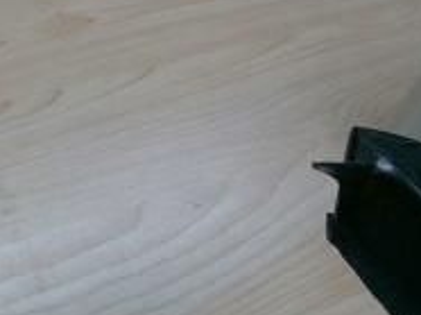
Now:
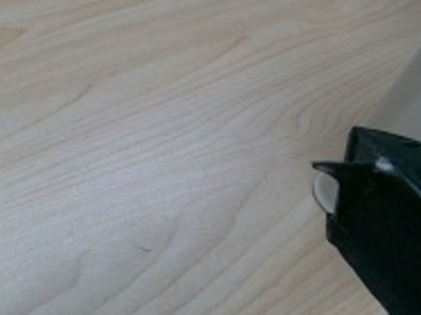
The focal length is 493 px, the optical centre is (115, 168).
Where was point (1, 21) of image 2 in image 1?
[74, 11]
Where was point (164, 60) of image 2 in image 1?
[217, 51]
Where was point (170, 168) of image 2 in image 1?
[221, 141]
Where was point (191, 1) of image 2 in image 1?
[243, 3]
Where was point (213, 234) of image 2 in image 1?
[257, 197]
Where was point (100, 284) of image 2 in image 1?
[157, 229]
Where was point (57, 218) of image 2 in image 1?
[120, 174]
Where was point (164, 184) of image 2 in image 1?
[214, 153]
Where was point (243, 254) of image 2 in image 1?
[283, 216]
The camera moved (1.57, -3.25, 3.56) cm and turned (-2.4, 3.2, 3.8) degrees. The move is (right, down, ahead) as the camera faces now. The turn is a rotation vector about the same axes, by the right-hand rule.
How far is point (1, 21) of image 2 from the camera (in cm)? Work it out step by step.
Same point in image 1: (74, 11)
Lens distortion: small
Without the rotation = (74, 11) rotated by (2.4, -3.2, -3.8) degrees = (34, -9)
Parallax in x = 34 - 1 = 33 px
Pixels from centre = 34 - 115 = -81 px
Depth = (focal length * move right - pixels from centre * move ahead) / parallax = (493 * 1.57 - (-81) * 3.56) / 33 = (774.01 - (-288.36)) / 33 = 1062.37 / 33 = 32.2 cm
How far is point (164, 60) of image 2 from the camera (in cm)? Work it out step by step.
Same point in image 1: (217, 51)
Lens distortion: small
Without the rotation = (217, 51) rotated by (2.4, -3.2, -3.8) degrees = (181, 25)
Parallax in y = 25 - 60 = -35 px
Pixels from centre = 25 - 168 = -143 px
Depth = (focal length * move down - pixels from centre * move ahead) / parallax = (493 * (-3.25) - (-143) * 3.56) / (-35) = (-1602.25 - (-509.08)) / (-35) = -1093.17 / (-35) = 31.2 cm
